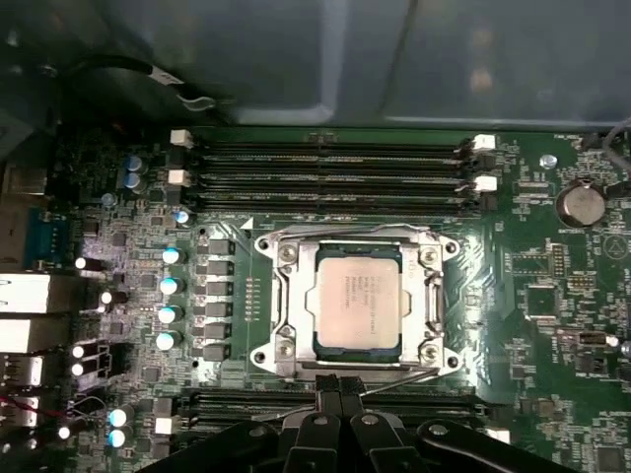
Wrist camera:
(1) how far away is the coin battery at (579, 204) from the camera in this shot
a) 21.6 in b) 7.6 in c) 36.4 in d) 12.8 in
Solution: b)
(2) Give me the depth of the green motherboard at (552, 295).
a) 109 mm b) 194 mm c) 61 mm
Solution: b)
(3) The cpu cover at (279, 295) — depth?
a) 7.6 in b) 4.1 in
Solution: a)
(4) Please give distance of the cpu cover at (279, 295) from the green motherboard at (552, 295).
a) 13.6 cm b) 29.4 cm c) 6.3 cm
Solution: a)
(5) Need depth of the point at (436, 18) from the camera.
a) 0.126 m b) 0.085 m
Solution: a)
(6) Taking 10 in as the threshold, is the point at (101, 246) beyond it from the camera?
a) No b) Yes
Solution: a)
